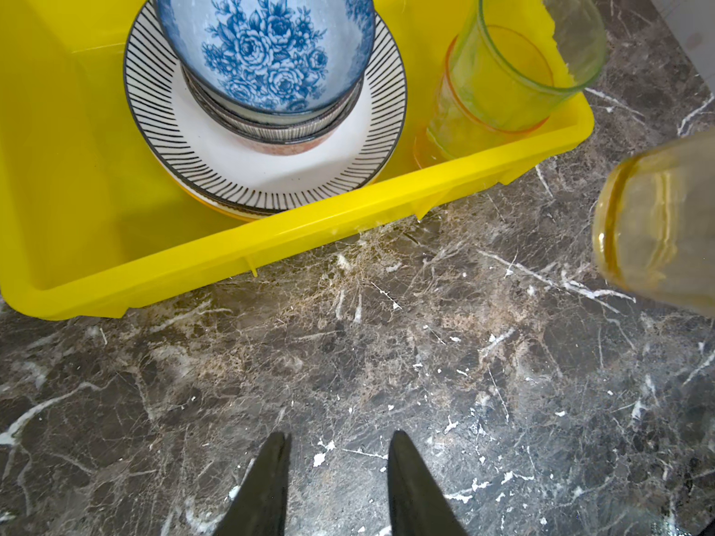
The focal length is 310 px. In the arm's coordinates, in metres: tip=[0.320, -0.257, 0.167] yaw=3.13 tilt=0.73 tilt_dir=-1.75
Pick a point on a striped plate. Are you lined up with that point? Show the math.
Striped plate: at (250, 184)
Where the gripper would land, going straight down: (305, 395)
Offset right in the image ≈ -0.047 m
Offset up in the image ≈ 0.144 m
Image right, in the arm's axes = (cos(yaw), sin(yaw)) = (cos(3.13), sin(3.13)) = (-1.000, 0.012)
Image up, in the arm's axes = (-sin(yaw), cos(yaw)) = (-0.012, -1.000)
Move = offset right × image right + offset up × image up = -0.047 × (-1.000, 0.012) + 0.144 × (-0.012, -1.000) = (0.045, -0.145) m
Target = tip + move = (0.320, -0.257) + (0.045, -0.145) = (0.365, -0.402) m
Distance to move = √(0.045² + (-0.145)²) = 0.152 m
Lined up (within 0.02 m)? 0.152 ≥ 0.02, so no
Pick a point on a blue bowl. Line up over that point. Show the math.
Blue bowl: at (278, 55)
Where the gripper would land, going straight down: (305, 395)
Offset right in the image ≈ -0.029 m
Offset up in the image ≈ 0.217 m
Image right, in the arm's axes = (cos(yaw), sin(yaw)) = (cos(3.13), sin(3.13)) = (-1.000, 0.012)
Image up, in the arm's axes = (-sin(yaw), cos(yaw)) = (-0.012, -1.000)
Move = offset right × image right + offset up × image up = -0.029 × (-1.000, 0.012) + 0.217 × (-0.012, -1.000) = (0.026, -0.217) m
Target = tip + move = (0.320, -0.257) + (0.026, -0.217) = (0.346, -0.474) m
Distance to move = √(0.026² + (-0.217)²) = 0.219 m
Lined up already (within 0.02 m)? 0.219 ≥ 0.02, so no
